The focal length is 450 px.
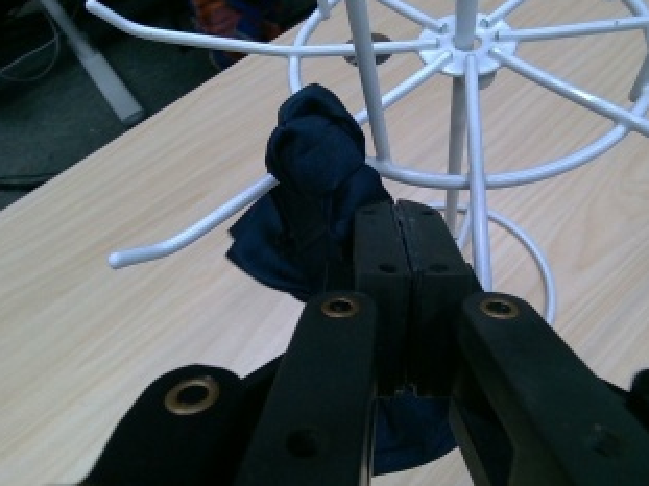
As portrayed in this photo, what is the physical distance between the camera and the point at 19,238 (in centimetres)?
39.0

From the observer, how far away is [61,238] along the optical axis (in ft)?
1.255

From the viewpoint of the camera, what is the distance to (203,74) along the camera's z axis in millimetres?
1385

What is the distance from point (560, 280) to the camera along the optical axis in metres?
0.291

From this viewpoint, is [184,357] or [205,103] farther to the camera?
[205,103]

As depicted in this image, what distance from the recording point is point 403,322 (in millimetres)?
86

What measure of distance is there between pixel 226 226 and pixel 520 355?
31.5 centimetres

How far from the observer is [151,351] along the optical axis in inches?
12.66

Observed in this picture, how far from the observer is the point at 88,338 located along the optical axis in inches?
13.19

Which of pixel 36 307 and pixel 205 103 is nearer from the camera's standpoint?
pixel 36 307

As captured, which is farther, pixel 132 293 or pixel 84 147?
pixel 84 147

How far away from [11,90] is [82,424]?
1.559m

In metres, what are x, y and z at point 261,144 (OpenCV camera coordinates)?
(-0.053, -0.084, 0.394)

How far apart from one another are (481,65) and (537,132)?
258 millimetres

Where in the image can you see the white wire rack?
[464,53]

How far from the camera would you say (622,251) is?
0.293m

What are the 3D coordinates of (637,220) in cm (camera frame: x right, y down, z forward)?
(22.2, -1.6, 30.1)

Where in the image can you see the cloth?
[311,182]

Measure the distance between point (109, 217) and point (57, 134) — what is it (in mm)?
1185
